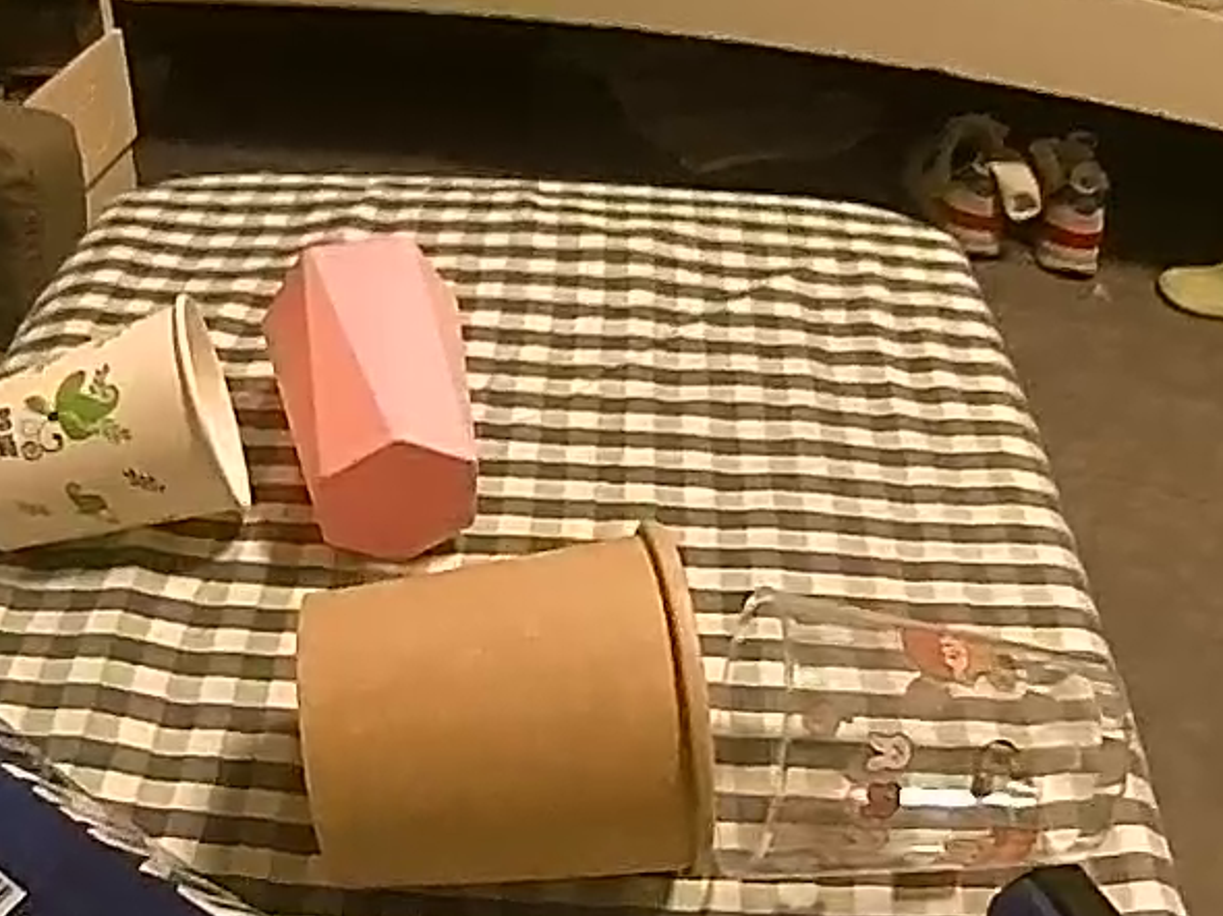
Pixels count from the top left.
**Question:** Compared to 20cm, is the brown paper cup at pixel (x=484, y=716) wider?
**Answer:** no

**Question:** The pink hexagonal cup at pixel (x=370, y=351) or the brown paper cup at pixel (x=484, y=716): which one is nearer the camera?
**Answer:** Looks like the brown paper cup.

